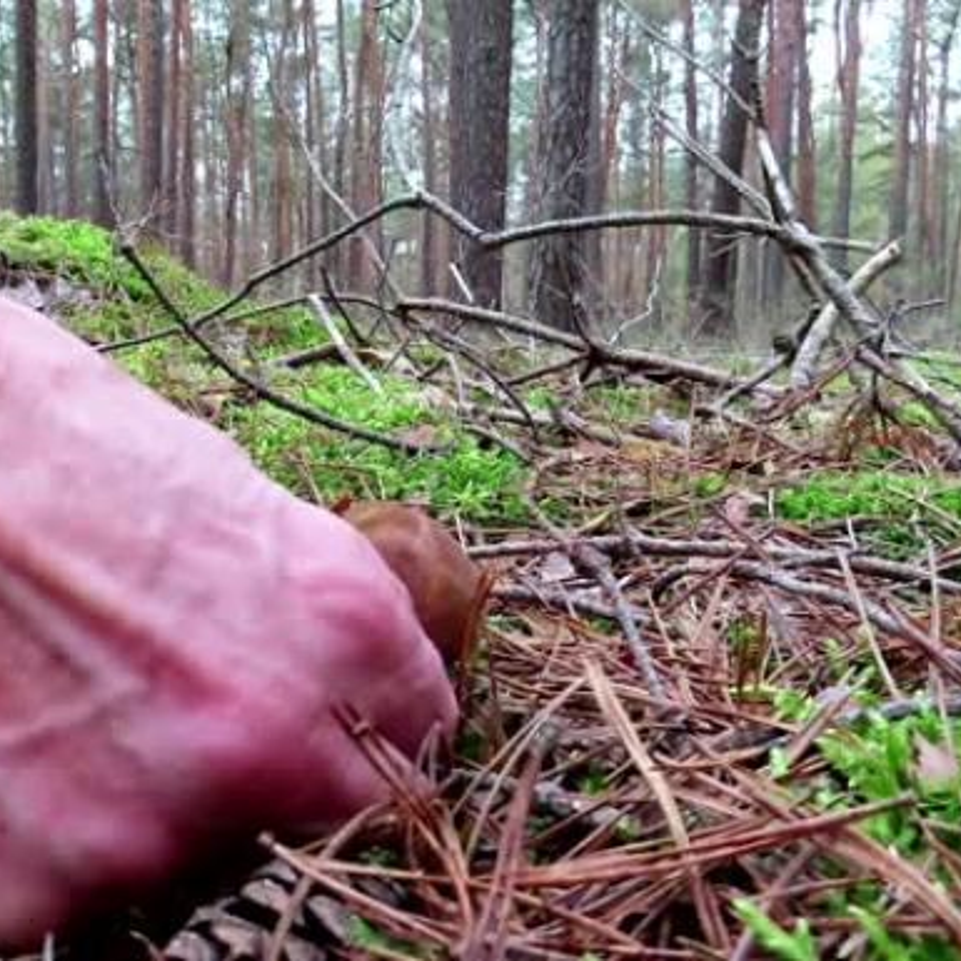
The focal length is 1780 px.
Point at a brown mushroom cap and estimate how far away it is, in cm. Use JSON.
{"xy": [428, 572], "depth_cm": 28.5}
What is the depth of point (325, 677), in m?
0.25
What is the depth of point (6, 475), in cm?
25.3
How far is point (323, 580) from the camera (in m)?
0.25
